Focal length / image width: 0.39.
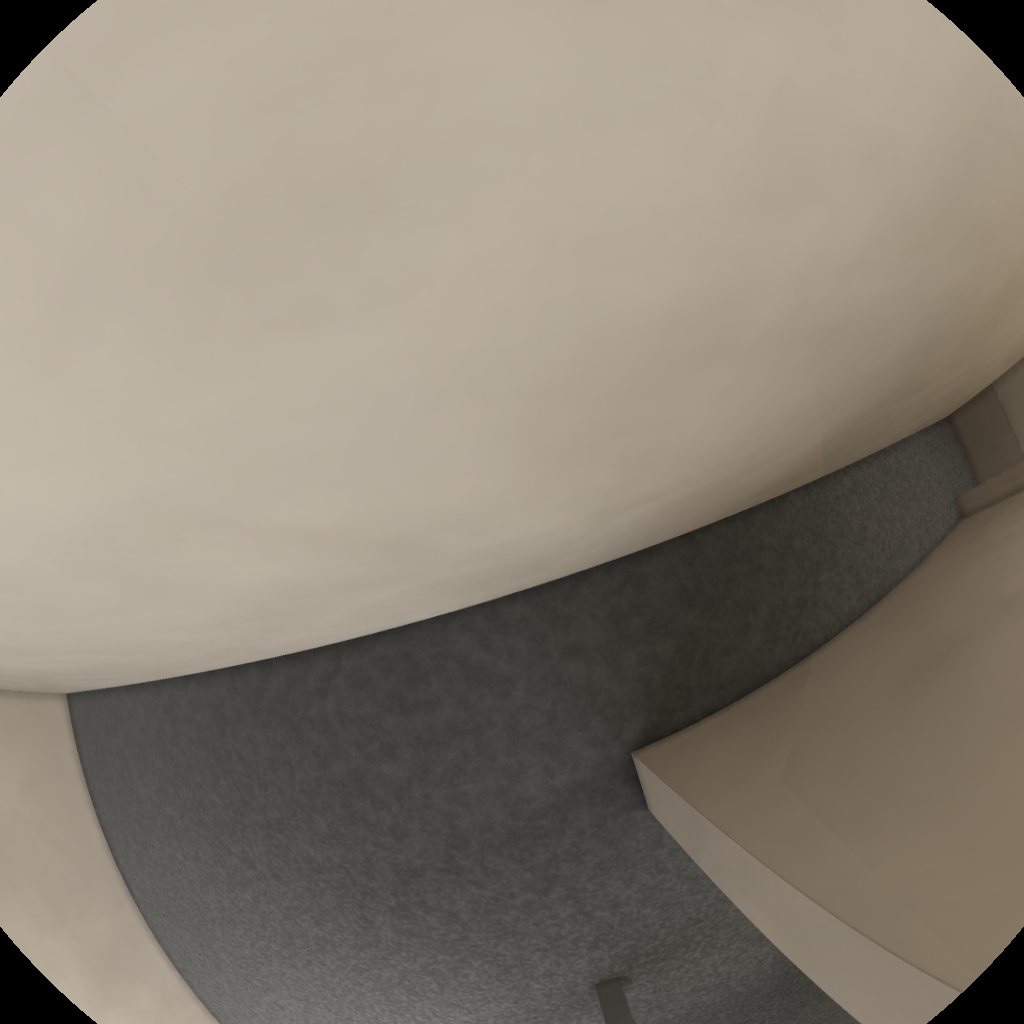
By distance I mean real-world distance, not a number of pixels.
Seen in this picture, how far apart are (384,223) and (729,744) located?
2.802ft

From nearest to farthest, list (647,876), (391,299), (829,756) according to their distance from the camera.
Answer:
(391,299) < (829,756) < (647,876)

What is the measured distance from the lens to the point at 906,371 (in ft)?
0.963

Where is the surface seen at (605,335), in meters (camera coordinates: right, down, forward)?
(0.038, -0.072, 0.147)

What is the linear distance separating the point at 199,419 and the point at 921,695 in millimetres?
844

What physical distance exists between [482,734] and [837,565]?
1.090 meters

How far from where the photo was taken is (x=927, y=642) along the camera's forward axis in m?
0.445

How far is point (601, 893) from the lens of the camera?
0.640 meters

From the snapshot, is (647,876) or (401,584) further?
(647,876)

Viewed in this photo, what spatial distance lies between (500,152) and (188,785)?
144.2 centimetres

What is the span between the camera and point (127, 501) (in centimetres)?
12.6

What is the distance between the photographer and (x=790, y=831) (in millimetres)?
271

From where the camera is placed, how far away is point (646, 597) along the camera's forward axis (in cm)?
88.2

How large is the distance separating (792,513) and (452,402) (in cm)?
114.3

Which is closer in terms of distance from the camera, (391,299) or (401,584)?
(391,299)

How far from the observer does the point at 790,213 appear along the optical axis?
0.092m

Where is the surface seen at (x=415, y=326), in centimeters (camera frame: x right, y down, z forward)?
(-3.1, -5.9, 11.5)

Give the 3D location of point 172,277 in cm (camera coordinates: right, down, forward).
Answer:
(-8.5, -5.9, 6.1)

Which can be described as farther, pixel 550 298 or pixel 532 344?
pixel 532 344

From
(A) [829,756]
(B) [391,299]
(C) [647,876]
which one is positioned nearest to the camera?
(B) [391,299]

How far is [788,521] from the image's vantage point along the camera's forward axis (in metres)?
0.938

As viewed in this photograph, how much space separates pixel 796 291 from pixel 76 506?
1.199 feet

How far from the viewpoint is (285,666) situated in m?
0.825
